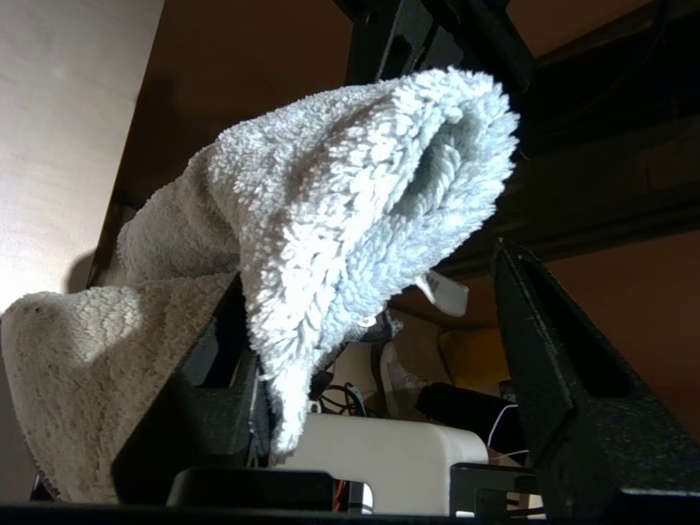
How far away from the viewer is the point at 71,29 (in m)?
0.40

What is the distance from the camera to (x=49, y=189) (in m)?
0.35

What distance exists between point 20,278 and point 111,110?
0.552 feet

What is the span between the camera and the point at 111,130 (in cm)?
40.6

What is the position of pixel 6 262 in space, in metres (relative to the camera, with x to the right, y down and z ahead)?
(-0.236, 0.000, 0.322)

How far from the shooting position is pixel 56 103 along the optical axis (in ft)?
1.23

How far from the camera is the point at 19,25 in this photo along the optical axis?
36.9 cm

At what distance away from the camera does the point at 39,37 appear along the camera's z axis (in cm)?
37.8

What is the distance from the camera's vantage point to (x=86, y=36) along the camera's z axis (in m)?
0.41

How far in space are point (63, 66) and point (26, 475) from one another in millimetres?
312

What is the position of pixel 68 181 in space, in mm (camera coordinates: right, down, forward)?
(-220, -63, 368)

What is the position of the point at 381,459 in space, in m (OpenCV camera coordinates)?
(0.020, 0.127, 0.302)

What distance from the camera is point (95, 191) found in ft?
1.25

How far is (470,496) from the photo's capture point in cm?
27.2
